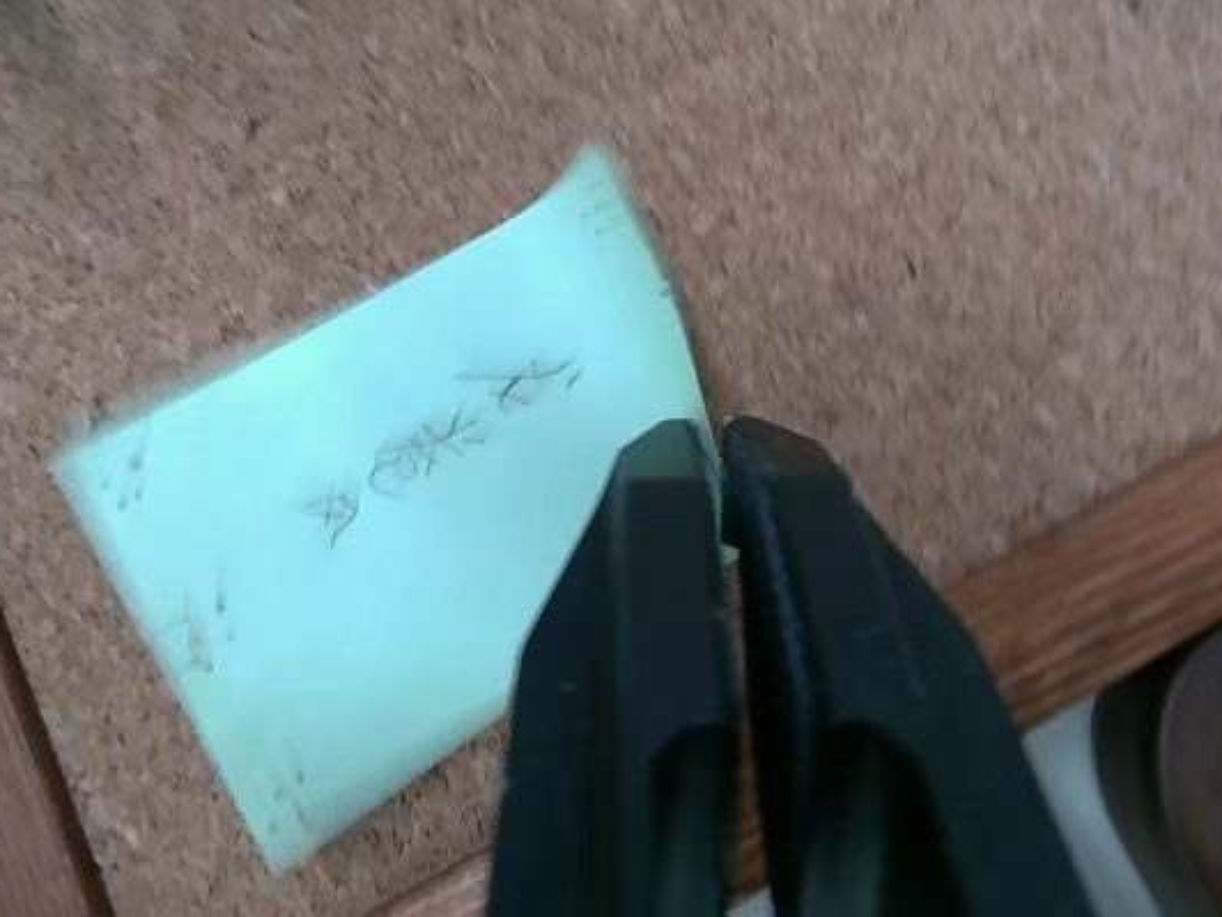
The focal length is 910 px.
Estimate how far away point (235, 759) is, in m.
0.101
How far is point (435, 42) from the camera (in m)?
0.120
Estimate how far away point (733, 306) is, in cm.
11.4
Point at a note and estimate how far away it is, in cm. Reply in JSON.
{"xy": [334, 532], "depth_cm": 10.7}
